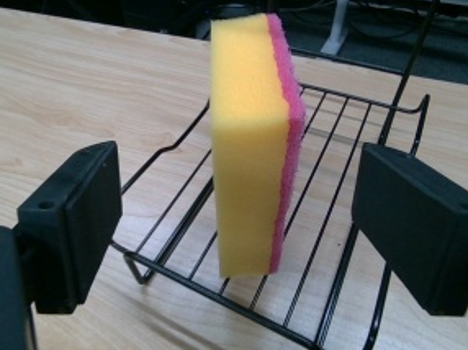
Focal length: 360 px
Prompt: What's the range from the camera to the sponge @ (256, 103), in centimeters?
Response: The camera is 11.4 centimeters from the sponge @ (256, 103).

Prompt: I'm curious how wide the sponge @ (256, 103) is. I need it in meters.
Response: Looks like 0.028 meters.

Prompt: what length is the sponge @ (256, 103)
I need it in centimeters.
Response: around 12.2 centimeters

